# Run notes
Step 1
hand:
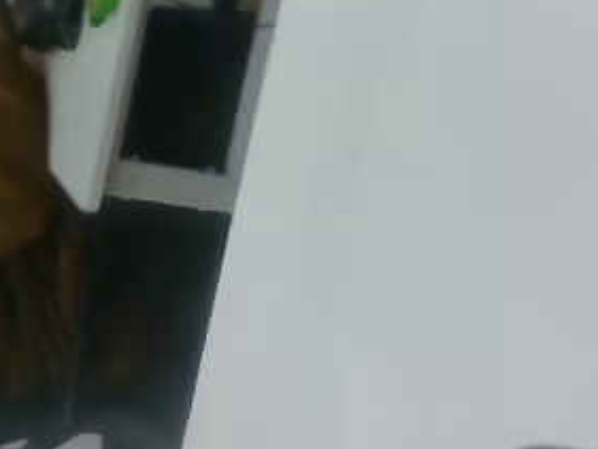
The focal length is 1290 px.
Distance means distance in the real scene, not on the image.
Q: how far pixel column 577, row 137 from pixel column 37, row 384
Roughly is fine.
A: Around 1583 mm.
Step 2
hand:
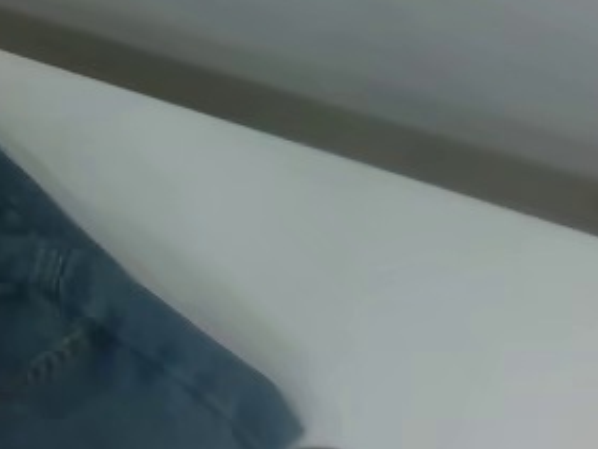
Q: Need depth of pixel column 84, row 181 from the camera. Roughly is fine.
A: Around 657 mm.
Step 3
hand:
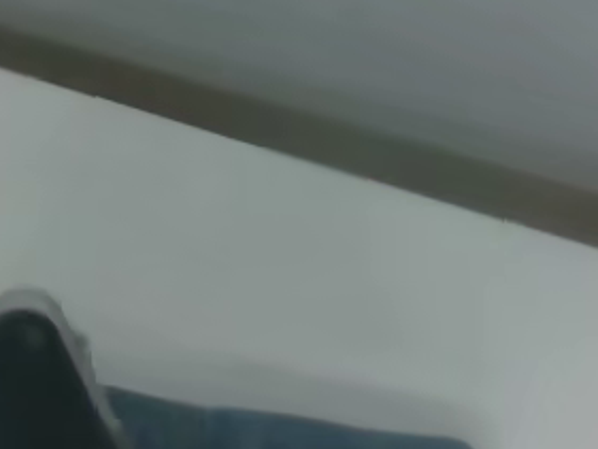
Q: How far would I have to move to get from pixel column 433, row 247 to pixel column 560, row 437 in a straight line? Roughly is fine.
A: Around 108 mm.
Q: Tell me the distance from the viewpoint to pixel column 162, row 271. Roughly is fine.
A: Around 646 mm.
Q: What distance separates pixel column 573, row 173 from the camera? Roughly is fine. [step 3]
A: Around 700 mm.
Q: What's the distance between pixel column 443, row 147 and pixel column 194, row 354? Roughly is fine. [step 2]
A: Around 201 mm.
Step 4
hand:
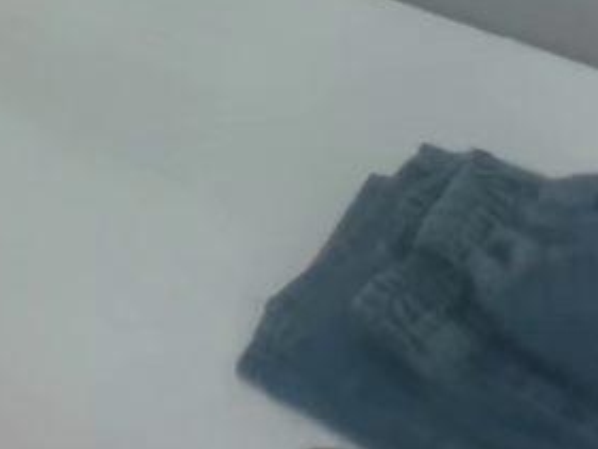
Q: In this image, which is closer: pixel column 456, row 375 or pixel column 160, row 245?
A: Pixel column 456, row 375.
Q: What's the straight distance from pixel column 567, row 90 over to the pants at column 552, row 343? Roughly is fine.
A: Around 281 mm.
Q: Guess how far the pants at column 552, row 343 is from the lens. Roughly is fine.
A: Around 689 mm.
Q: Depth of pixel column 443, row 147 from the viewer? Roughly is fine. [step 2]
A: Around 717 mm.
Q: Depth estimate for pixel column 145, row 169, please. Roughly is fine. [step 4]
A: Around 855 mm.
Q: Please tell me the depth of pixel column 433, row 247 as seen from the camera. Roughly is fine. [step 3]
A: Around 634 mm.
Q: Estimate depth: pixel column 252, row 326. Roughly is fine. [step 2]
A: Around 615 mm.
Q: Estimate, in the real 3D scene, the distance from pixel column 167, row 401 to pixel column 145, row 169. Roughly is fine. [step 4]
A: Around 189 mm.
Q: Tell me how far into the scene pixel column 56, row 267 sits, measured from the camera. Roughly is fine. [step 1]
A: Around 1864 mm.
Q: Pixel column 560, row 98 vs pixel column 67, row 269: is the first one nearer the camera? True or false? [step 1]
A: True.
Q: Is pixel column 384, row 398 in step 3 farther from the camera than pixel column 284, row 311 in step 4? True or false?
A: False.
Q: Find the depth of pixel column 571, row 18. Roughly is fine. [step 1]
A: Around 449 mm.
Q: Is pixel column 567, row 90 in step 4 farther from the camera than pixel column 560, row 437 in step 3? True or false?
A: True.
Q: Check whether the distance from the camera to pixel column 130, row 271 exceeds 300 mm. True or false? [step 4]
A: True.
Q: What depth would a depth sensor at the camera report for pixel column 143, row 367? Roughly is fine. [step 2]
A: Around 601 mm.
